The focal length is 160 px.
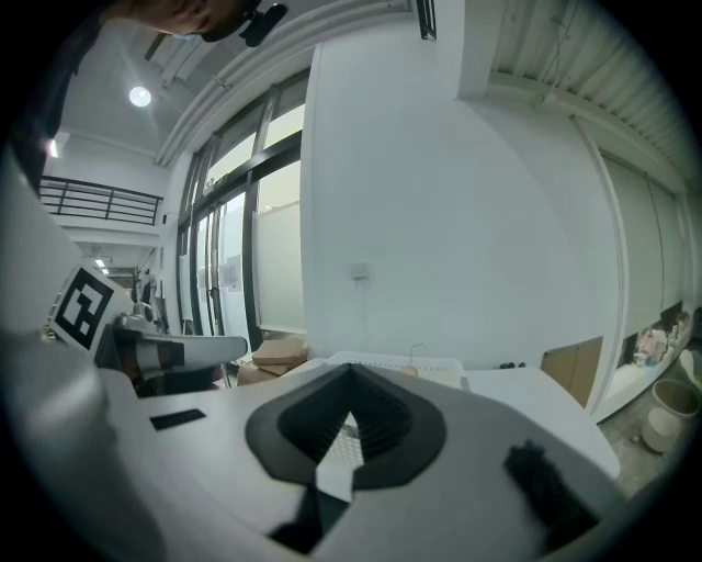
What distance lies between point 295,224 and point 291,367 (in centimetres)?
120.4

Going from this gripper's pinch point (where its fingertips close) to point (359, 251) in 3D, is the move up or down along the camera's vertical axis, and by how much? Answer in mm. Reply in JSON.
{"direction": "up", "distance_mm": 226}

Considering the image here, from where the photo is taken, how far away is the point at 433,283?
2.597ft

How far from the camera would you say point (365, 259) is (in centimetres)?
91.2

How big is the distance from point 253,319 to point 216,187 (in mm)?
1981

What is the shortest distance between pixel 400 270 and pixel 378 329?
1.135 ft

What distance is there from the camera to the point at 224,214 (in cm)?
185.2

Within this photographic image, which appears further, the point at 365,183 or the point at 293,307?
the point at 293,307

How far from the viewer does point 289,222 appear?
1490 mm

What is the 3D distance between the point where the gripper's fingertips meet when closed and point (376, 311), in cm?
80.9

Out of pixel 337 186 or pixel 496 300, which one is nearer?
pixel 496 300

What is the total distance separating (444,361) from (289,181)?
6.382 ft

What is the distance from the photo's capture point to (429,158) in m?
0.771

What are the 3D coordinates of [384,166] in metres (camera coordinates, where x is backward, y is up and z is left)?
(-0.858, 0.694, -0.195)

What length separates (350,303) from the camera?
0.947m

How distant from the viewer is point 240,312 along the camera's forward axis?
1735 mm

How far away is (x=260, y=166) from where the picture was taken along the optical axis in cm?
153.0

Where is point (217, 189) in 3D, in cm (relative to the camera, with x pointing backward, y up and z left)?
(-176.4, 131.3, 188.3)

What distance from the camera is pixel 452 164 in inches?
28.72

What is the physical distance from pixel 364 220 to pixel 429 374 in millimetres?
809

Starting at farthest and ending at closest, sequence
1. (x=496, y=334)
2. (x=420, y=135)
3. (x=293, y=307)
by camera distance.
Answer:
(x=293, y=307) > (x=420, y=135) > (x=496, y=334)

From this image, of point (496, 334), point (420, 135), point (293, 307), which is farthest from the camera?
point (293, 307)

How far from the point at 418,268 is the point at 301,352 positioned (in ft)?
2.726

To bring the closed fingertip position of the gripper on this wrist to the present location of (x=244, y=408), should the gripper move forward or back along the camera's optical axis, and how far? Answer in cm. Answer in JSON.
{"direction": "back", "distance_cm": 5.8}

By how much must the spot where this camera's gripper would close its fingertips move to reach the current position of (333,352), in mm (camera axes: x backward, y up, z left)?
(-886, -390, 104)

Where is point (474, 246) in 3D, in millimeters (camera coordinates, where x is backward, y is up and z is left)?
(-718, 184, -623)

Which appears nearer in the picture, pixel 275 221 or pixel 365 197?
pixel 365 197
